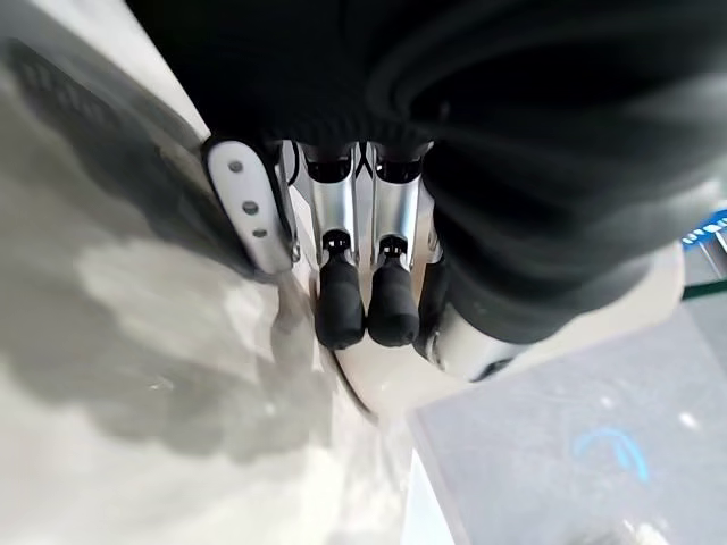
Where along the depth axis is point x=108, y=66, counting from the camera? -> approx. 0.097 m
what's the real distance point x=423, y=56 to point x=342, y=114 -> approx. 0.025 m
Guess how far point x=290, y=376 is from the lens. -> approx. 0.136 m
